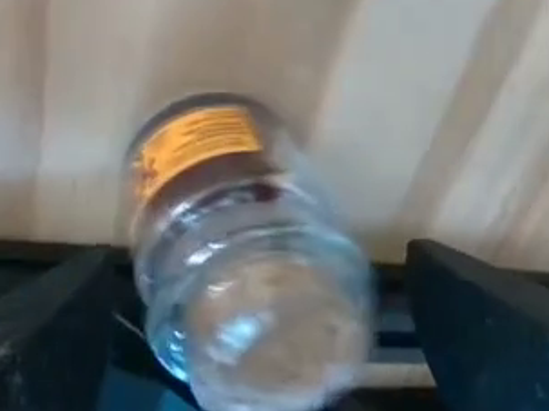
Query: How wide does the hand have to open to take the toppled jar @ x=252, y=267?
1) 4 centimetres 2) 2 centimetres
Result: 1
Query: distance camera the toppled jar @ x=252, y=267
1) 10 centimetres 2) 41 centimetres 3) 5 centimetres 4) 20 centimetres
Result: 1
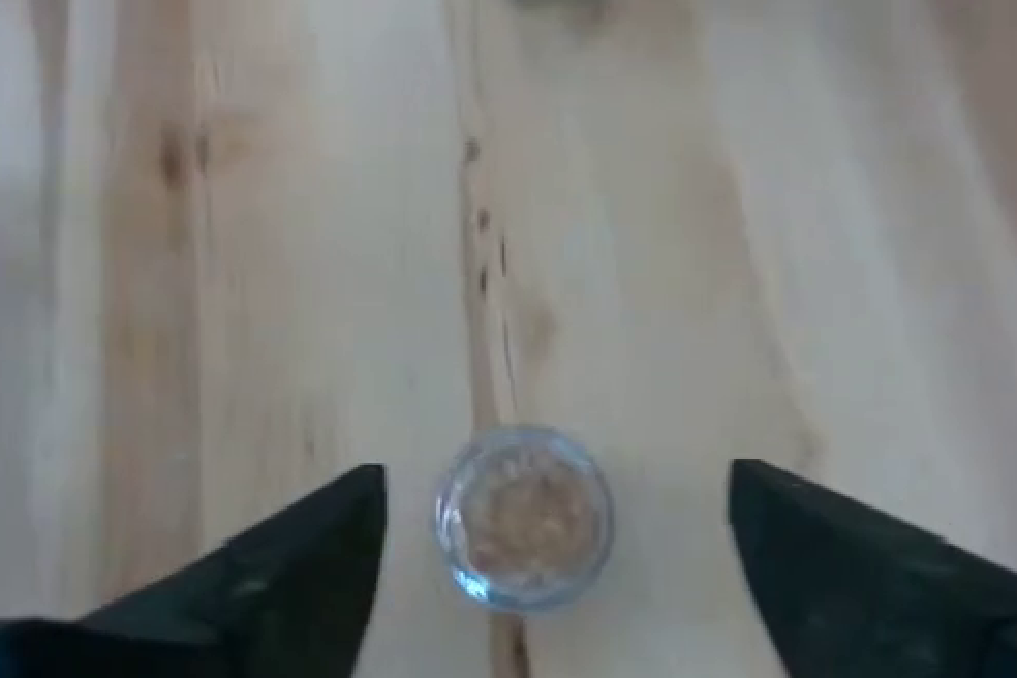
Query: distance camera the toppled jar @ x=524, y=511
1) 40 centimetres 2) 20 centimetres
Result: 2
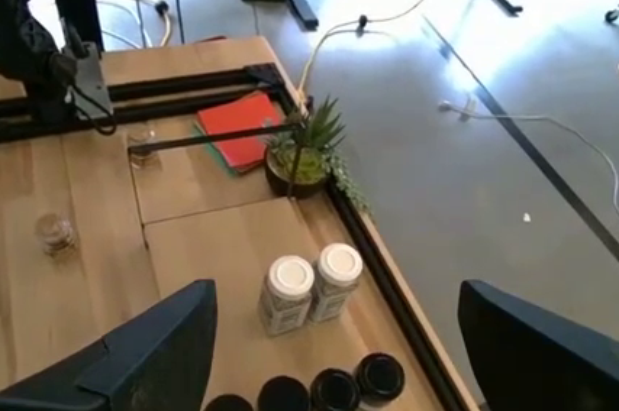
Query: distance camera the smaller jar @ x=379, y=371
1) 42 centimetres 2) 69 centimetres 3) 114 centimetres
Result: 1
